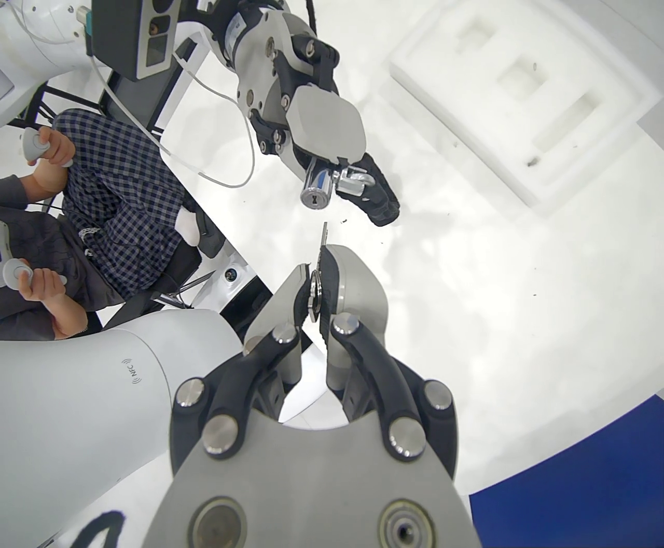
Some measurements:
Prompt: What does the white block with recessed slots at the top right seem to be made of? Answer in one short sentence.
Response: It seems to be made of white foam.

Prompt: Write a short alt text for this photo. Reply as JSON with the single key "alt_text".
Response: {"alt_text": "Two robot grippers face each other over a white table, with a seated person holding controllers nearby."}

Prompt: How far back from the lens is point (533, 403)? A rough figure will do. Spell it out.
Response: thirty-seven centimetres

Prompt: Point (250, 119) — depth? A rough figure will do. Spell it out.
Response: nineteen centimetres

Prompt: nearer the camera? point (213, 136) or the keyhole seen at (315, 198)
Response: the keyhole seen at (315, 198)

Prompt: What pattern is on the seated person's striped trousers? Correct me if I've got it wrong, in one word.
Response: Checked

